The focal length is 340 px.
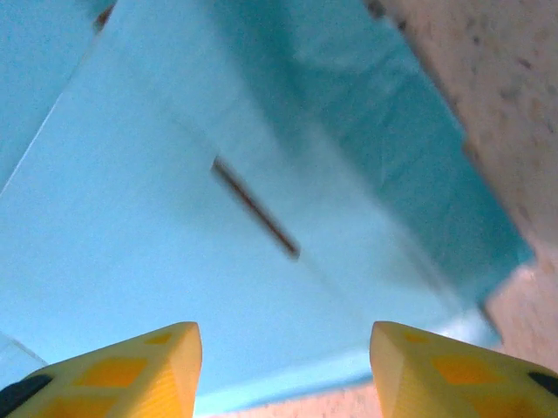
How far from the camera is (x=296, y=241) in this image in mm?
132

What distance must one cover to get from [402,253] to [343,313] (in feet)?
0.130

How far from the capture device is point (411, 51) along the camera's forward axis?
8.9 centimetres

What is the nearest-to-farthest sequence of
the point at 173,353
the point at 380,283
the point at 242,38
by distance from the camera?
1. the point at 173,353
2. the point at 242,38
3. the point at 380,283

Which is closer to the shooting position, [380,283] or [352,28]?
[352,28]

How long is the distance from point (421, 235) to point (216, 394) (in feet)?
0.539

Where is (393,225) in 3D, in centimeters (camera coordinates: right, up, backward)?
(3.8, -0.4, -11.4)

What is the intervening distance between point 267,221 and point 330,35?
6.7cm

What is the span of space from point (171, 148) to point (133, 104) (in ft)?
0.068

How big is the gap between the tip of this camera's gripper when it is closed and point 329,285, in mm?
47

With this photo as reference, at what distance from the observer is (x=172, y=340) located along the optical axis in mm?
78

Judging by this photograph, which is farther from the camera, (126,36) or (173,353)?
(126,36)

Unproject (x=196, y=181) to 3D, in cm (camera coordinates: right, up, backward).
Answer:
(-3.3, 1.2, -13.3)

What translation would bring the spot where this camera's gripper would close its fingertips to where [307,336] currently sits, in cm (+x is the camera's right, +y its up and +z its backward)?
(1.1, -2.2, -6.3)

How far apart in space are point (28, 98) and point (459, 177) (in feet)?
0.532

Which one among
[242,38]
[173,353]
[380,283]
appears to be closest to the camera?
[173,353]

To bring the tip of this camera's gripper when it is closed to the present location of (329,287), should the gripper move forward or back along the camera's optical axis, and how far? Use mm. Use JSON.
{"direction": "forward", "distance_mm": 44}

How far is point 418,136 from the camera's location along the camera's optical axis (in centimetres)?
9.8

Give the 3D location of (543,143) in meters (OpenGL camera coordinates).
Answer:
(0.067, 0.018, -0.086)

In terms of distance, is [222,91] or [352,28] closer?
[352,28]

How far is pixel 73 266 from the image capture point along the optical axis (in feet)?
0.600

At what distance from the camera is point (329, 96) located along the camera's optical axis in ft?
0.338

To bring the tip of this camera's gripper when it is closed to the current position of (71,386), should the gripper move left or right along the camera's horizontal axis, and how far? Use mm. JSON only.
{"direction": "left", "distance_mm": 39}

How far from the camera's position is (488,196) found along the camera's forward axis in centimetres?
9.7

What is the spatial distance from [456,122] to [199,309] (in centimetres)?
13.5

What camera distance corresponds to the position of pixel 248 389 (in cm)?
19.5

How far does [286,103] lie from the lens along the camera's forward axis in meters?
0.109
